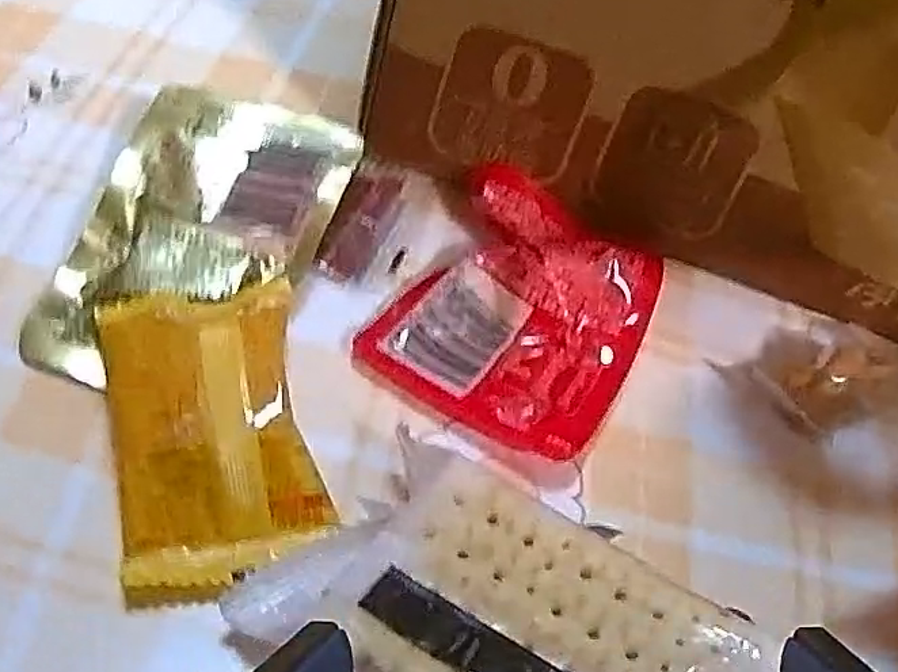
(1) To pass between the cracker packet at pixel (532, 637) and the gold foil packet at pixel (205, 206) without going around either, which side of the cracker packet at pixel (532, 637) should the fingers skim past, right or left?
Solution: Left
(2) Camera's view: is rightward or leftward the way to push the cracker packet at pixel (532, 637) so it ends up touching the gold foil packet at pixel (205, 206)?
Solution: Leftward
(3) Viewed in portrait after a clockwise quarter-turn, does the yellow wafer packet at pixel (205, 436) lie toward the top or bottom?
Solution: Top
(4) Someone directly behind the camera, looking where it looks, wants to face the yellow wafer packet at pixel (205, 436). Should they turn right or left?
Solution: Left
